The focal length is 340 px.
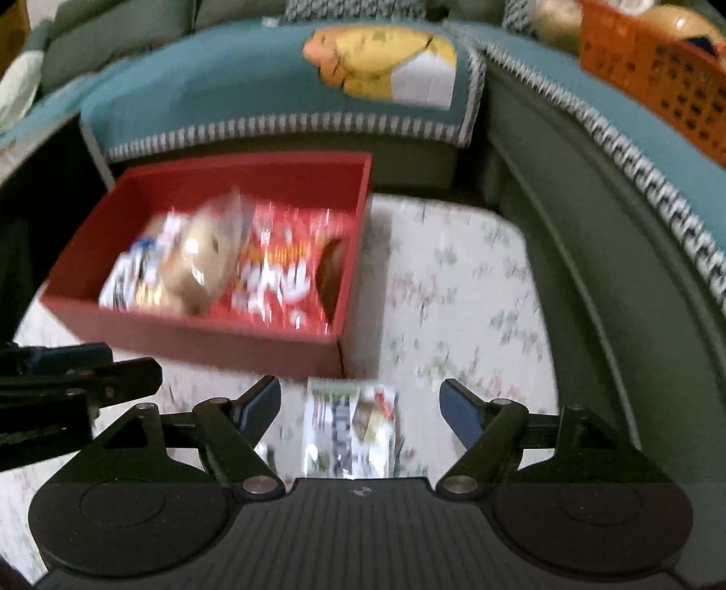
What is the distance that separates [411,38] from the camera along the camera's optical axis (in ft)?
1.266

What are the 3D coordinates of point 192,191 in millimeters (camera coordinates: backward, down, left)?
(-317, -124, 182)

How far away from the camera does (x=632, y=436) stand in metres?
0.201

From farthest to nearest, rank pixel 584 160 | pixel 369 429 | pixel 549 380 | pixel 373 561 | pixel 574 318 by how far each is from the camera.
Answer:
pixel 574 318 → pixel 584 160 → pixel 549 380 → pixel 369 429 → pixel 373 561

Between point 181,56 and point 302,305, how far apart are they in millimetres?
576

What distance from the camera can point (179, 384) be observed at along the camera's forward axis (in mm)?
232

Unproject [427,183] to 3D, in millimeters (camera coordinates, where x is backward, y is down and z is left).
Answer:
(-594, -230, -121)

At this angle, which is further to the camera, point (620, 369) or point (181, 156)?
point (181, 156)

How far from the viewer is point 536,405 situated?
0.715 ft

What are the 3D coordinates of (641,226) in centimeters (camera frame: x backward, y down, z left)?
(-19.3, -6.3, -21.9)

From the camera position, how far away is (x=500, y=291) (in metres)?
0.278

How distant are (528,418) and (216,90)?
0.562 m

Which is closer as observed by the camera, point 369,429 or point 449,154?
point 369,429

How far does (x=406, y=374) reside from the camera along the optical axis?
23.5 centimetres

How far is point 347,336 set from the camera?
200 millimetres

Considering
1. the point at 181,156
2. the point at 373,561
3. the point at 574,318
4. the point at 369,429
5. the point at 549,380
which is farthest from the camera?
the point at 181,156

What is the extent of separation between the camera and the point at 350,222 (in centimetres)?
23.1

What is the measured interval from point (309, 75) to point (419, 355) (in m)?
0.424

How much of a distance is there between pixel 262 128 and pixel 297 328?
0.431 m

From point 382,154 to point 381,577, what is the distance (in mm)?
574

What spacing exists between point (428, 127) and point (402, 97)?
0.208ft

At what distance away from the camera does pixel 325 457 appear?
0.622 feet
